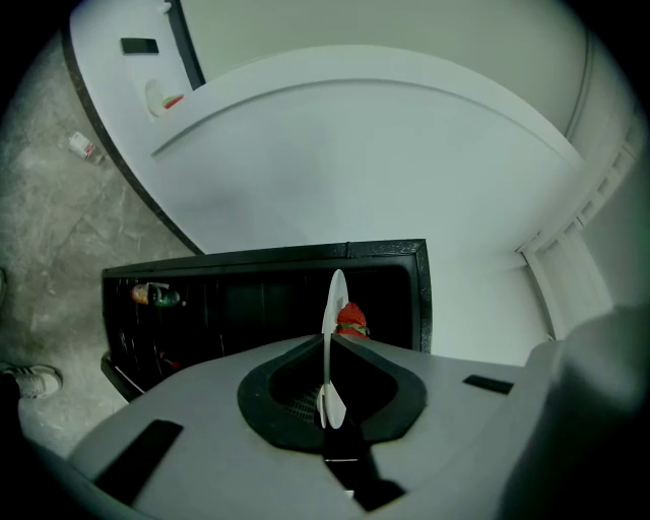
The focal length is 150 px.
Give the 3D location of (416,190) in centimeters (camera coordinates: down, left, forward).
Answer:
(-26.9, -35.4, 52.3)

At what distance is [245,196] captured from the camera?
1.873ft

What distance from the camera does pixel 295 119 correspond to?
33.9cm

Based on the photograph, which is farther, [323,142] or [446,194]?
[446,194]

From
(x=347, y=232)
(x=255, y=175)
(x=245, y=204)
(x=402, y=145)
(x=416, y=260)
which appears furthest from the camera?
(x=347, y=232)

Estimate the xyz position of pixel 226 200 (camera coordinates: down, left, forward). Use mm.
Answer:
(-259, 442, 588)

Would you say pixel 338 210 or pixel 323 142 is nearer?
pixel 323 142

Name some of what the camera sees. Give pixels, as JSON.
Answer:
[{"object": "red food", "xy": [351, 318]}]

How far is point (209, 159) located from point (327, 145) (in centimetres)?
44.6

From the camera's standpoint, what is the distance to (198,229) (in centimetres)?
71.8

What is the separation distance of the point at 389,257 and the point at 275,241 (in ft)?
2.307

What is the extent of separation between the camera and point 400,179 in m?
0.491

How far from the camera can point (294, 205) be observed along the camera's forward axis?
60.6 centimetres

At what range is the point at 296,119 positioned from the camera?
0.339 m

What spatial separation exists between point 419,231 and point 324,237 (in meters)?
0.491

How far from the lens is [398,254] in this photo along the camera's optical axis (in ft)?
0.624

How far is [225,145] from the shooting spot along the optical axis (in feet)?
1.317

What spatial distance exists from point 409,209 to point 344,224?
0.297 meters
